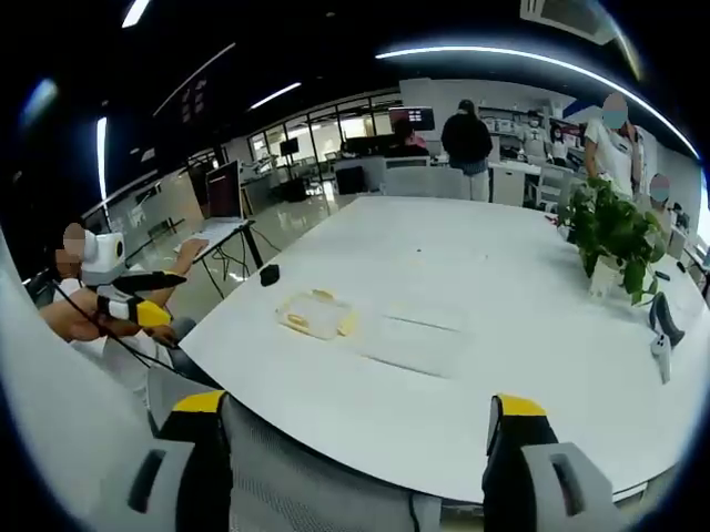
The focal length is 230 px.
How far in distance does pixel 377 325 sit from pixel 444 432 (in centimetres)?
25.3

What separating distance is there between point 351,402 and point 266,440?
0.156 meters

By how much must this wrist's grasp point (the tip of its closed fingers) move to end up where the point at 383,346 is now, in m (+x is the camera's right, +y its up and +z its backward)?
(0.039, -0.064, -0.292)

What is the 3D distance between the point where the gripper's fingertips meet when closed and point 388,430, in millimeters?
228

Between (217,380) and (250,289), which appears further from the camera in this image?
(250,289)

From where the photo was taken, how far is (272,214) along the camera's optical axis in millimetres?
4323

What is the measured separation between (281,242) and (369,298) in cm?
266.6

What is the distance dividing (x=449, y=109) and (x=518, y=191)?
2720mm

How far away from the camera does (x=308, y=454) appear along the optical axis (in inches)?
10.69

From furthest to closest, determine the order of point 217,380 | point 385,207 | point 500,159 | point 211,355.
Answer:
point 500,159 → point 385,207 → point 211,355 → point 217,380

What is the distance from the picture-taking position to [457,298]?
48.6cm

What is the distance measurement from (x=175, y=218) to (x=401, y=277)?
606.5cm

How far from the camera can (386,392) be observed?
339 millimetres

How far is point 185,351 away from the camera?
47.6cm

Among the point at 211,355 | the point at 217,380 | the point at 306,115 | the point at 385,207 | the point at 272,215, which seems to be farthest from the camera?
the point at 306,115

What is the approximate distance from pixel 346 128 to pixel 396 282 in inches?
221.36

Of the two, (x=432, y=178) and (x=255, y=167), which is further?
(x=255, y=167)

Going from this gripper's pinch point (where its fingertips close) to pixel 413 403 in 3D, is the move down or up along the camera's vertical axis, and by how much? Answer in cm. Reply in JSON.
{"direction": "down", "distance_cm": 13.1}

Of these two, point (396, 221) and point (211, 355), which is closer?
point (211, 355)

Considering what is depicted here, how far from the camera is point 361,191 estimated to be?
13.806 ft

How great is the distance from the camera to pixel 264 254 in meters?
2.752

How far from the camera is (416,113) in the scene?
7.785 ft

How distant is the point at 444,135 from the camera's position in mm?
1971

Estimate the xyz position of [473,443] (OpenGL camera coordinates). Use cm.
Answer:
(16.3, -22.6, -23.6)

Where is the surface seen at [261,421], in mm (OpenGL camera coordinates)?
(-161, -238, -322)

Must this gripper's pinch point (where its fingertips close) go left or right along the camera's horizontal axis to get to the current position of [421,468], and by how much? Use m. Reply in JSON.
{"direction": "right", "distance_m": 0.075}

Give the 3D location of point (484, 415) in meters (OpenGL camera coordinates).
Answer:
(0.190, -0.198, -0.267)
